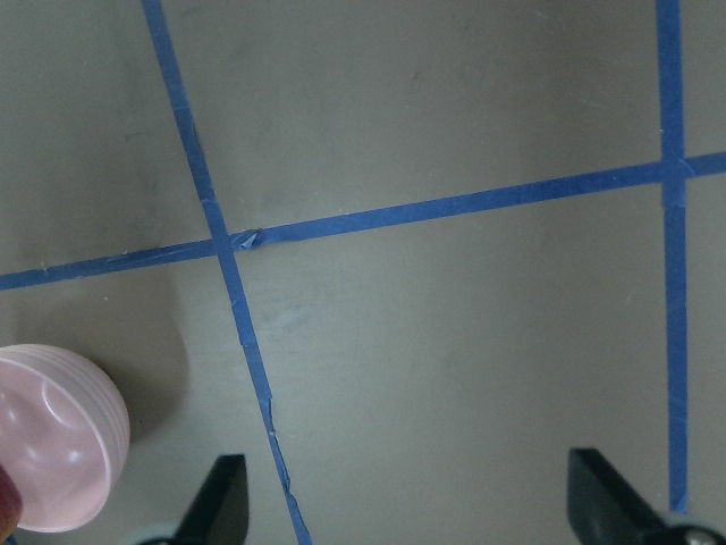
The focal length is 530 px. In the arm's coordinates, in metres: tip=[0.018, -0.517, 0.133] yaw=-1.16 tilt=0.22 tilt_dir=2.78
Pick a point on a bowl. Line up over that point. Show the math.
Bowl: at (64, 417)
Where the gripper would land: (427, 314)
Gap right in the picture ≈ -0.242 m
Gap up in the picture ≈ -0.083 m
Picture right, in the arm's axes = (cos(yaw), sin(yaw)) = (cos(-1.16), sin(-1.16)) = (0.399, -0.917)
Picture up, in the arm's axes = (-sin(yaw), cos(yaw)) = (0.917, 0.399)
Move = gap right · picture right + gap up · picture up = -0.242 · (0.399, -0.917) + (-0.083) · (0.917, 0.399) = (-0.173, 0.189) m
Goal = tip + move = (0.018, -0.517) + (-0.173, 0.189) = (-0.155, -0.328) m
Distance to move = √((-0.173)² + 0.189²) = 0.256 m
Lined up before the move (within 0.02 m)? 0.256 ≥ 0.02, so no
